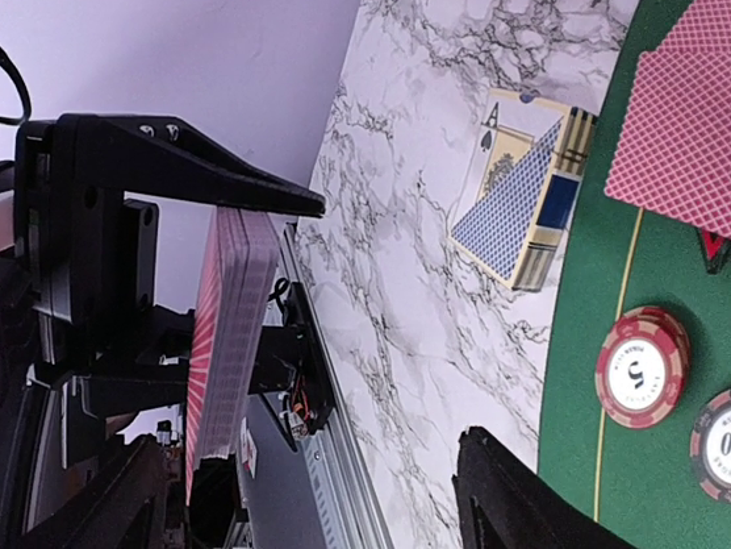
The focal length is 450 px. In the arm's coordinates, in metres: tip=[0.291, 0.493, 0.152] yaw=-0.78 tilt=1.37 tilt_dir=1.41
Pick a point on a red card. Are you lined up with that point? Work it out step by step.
Red card: pixel (676, 161)
Where the gripper would land if lowered vertically: (312, 459)
Gap right in the image ≈ 0.051 m
Gap up in the image ≈ 0.080 m
Image right, in the arm's axes = (cos(yaw), sin(yaw)) = (cos(-0.78), sin(-0.78)) = (0.711, -0.703)
Image up, in the arm's axes = (-sin(yaw), cos(yaw)) = (0.703, 0.711)
Move = gap right × image right + gap up × image up = 0.051 × (0.711, -0.703) + 0.080 × (0.703, 0.711) = (0.093, 0.021) m
Goal = tip + move = (0.291, 0.493) + (0.093, 0.021) = (0.384, 0.514) m
Distance to move = √(0.093² + 0.021²) = 0.095 m
Lined up (within 0.02 m)? 0.095 ≥ 0.02, so no
